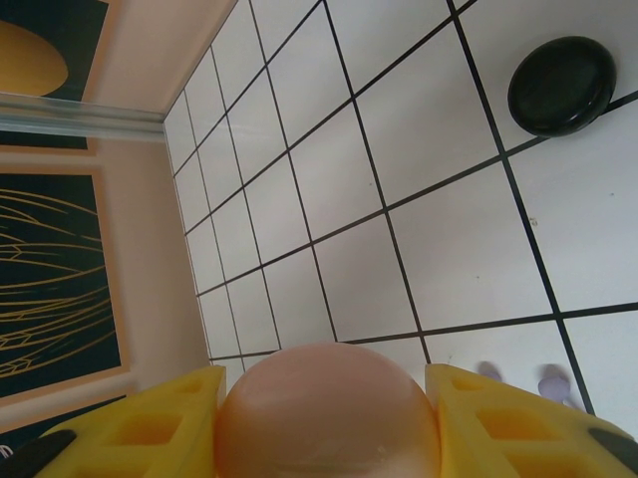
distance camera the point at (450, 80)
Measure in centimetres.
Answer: 26.4 centimetres
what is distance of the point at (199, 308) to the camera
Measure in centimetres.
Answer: 61.7 centimetres
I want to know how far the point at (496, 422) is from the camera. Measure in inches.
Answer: 2.7 inches
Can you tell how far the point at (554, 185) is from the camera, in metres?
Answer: 0.221 metres
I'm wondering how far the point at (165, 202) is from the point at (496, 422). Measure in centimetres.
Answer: 70.4 centimetres
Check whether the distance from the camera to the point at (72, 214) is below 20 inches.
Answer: no
